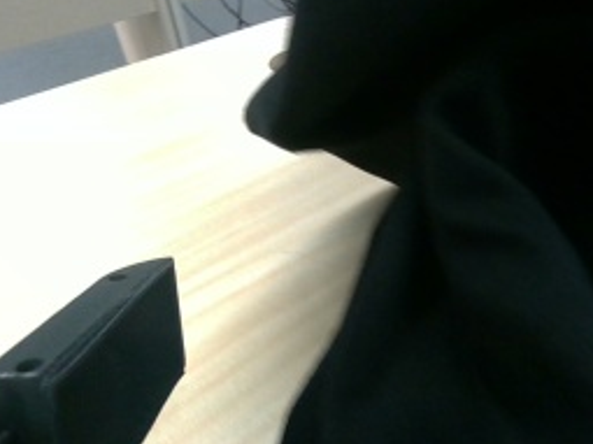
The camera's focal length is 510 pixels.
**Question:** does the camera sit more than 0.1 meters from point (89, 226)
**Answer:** yes

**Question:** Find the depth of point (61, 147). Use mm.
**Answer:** 295

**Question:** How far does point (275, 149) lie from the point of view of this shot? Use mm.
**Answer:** 268

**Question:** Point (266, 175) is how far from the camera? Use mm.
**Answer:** 250

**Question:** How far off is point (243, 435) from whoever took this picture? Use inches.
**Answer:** 5.8

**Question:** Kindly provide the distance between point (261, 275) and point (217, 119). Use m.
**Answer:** 0.133

